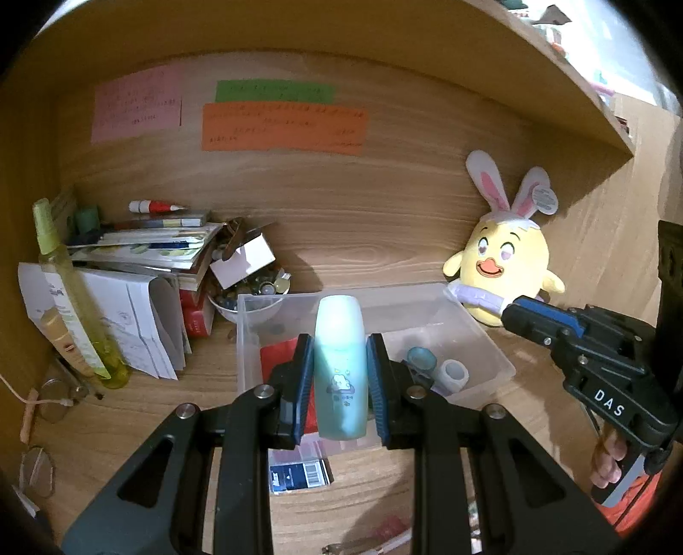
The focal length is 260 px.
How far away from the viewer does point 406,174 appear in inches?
13.76

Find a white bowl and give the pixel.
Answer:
(252, 294)

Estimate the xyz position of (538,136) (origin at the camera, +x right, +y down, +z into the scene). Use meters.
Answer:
(0.354, -0.249, 0.320)

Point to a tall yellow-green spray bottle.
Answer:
(72, 299)

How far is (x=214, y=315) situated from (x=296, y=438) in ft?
1.024

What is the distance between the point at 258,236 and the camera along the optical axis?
281 millimetres

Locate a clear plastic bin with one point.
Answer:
[482,341]

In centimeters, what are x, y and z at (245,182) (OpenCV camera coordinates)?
(-12.2, -11.9, 30.3)

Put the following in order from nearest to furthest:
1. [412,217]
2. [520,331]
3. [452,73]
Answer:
1. [520,331]
2. [452,73]
3. [412,217]

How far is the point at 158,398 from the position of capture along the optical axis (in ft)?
0.691

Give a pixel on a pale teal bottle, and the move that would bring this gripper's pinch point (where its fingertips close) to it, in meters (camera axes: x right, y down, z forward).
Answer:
[340,367], offset (0.000, 0.006, -0.018)

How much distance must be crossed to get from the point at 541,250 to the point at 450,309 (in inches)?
6.89

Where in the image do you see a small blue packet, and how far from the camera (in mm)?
(299, 474), 176 mm

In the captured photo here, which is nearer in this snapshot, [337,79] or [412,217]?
[337,79]

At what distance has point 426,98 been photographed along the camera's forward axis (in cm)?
28.9

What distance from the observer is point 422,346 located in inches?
13.30

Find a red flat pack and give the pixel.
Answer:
[275, 363]

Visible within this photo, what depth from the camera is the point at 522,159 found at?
36.5 centimetres

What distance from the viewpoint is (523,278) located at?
12.18 inches

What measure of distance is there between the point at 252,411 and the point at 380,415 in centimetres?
4.1

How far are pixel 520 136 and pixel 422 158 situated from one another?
0.716 feet

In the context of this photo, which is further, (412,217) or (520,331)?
(412,217)

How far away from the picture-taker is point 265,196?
32.0 cm
